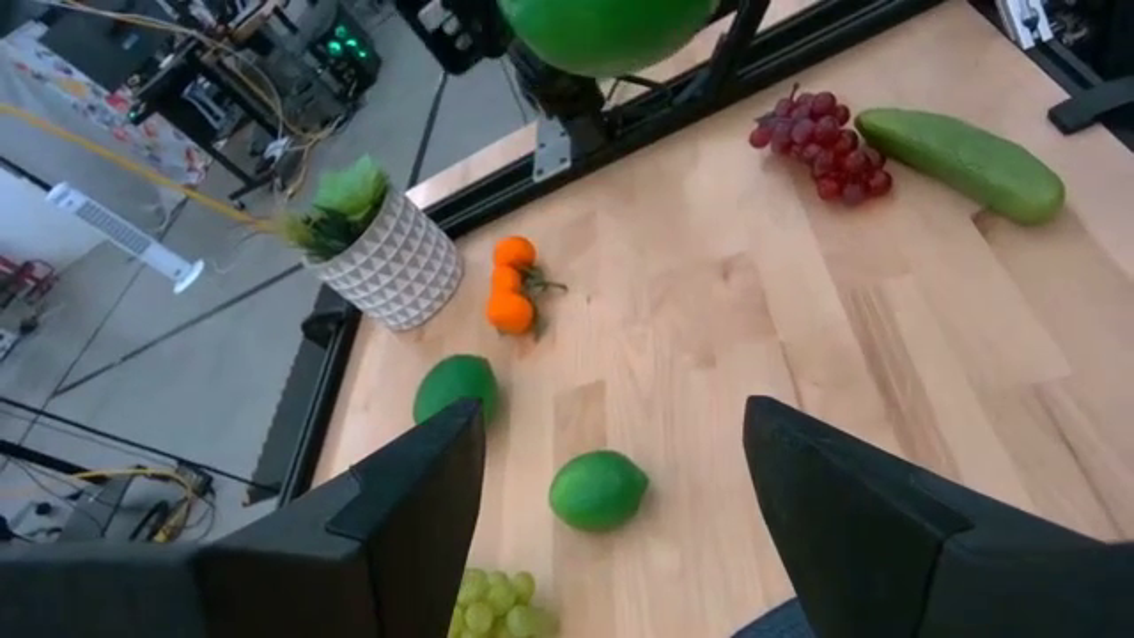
Operator: Picture-wise, is the green lime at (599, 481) up or down from the cucumber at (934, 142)?
Robot: down
Operator: The cucumber: which way does the green lime have to move to get there, right or left?
Robot: right
Operator: if the fingers only open to 3 cm, is the green lime too wide for them? Yes or no?
Robot: yes
